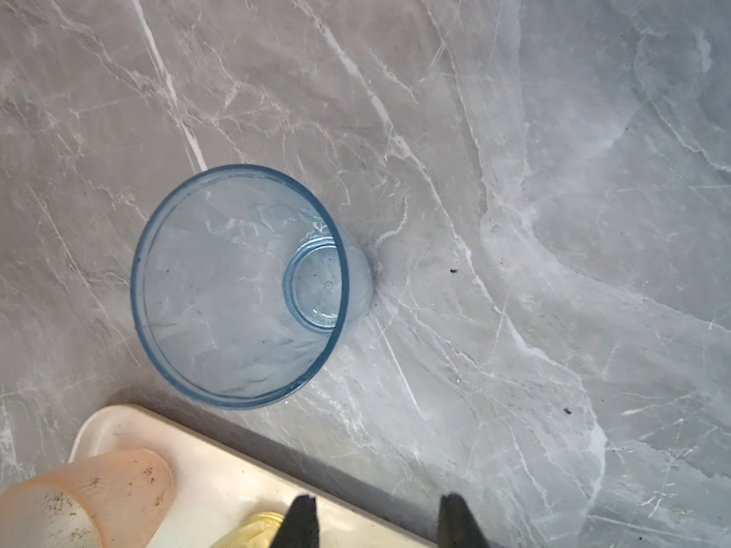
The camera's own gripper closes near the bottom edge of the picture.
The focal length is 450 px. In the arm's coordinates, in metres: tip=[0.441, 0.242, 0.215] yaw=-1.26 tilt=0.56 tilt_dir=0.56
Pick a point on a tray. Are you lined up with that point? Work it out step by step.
Tray: pixel (225, 487)
Going straight down, the gripper lands at: (426, 369)
Error right in the image ≈ -0.135 m
Error up in the image ≈ -0.075 m
Image right, in the arm's axes = (cos(yaw), sin(yaw)) = (cos(-1.26), sin(-1.26)) = (0.306, -0.952)
Image up, in the arm's axes = (-sin(yaw), cos(yaw)) = (0.952, 0.306)
Move = error right · image right + error up · image up = -0.135 · (0.306, -0.952) + (-0.075) · (0.952, 0.306) = (-0.113, 0.106) m
New position = tip + move = (0.441, 0.242) + (-0.113, 0.106) = (0.328, 0.348) m
Distance to move = √((-0.113)² + 0.106²) = 0.155 m
Lined up (within 0.02 m)? 0.155 ≥ 0.02, so no
